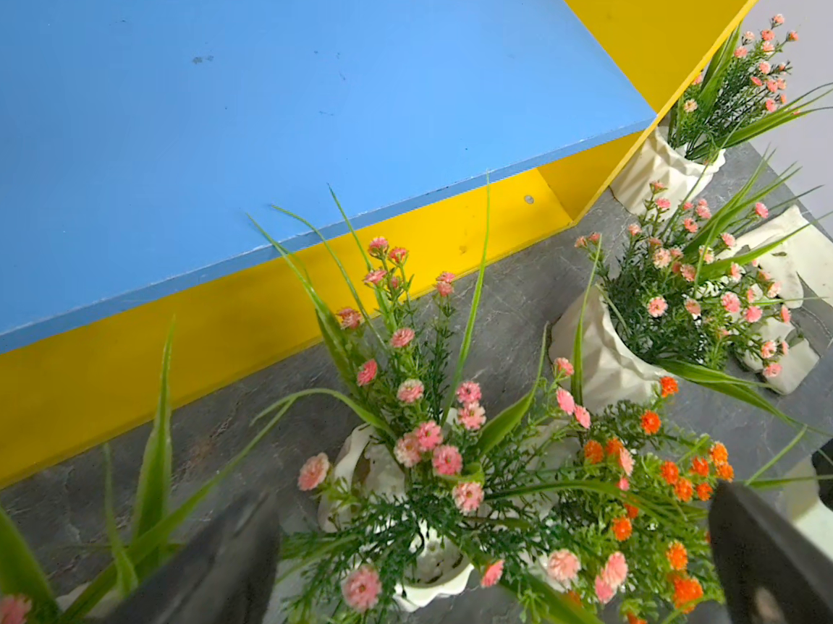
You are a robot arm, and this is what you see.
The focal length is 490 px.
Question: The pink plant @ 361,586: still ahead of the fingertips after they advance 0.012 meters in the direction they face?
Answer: yep

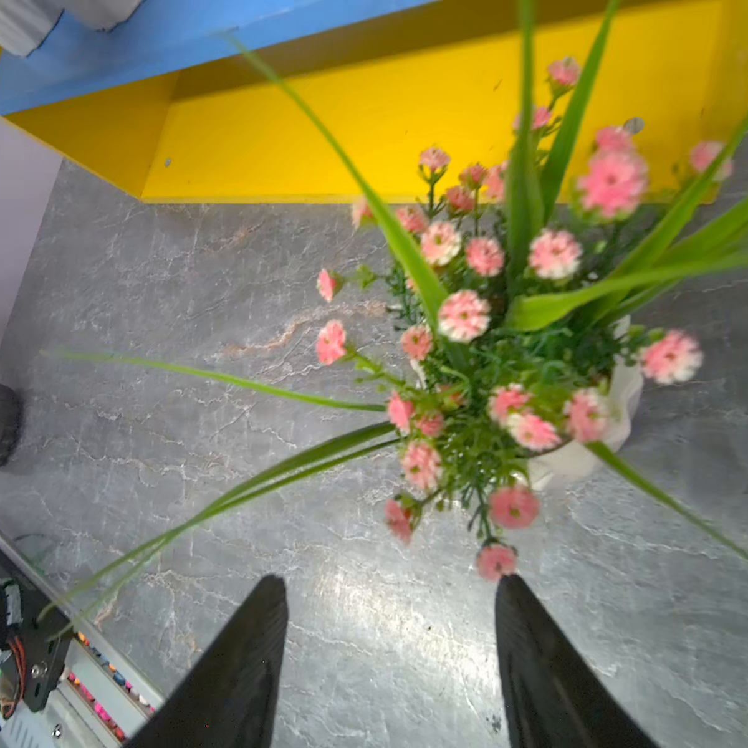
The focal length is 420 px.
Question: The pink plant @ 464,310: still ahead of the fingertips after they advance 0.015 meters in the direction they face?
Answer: yep

